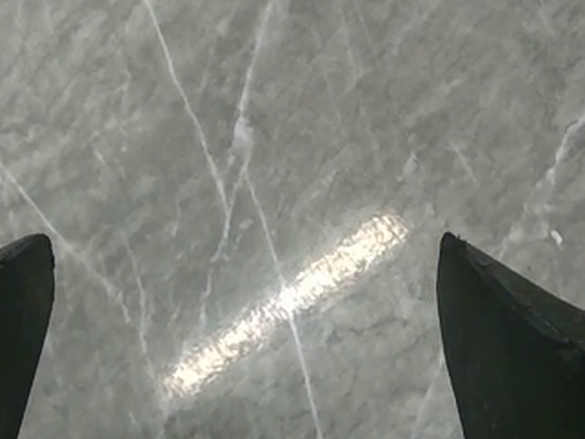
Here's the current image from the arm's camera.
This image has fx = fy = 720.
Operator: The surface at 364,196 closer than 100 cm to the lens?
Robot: yep
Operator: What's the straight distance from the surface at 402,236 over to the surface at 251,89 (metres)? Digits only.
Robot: 0.125
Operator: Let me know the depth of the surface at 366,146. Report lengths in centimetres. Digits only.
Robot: 40.4
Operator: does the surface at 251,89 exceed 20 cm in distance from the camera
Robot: yep
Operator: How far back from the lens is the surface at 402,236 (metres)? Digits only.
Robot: 0.400
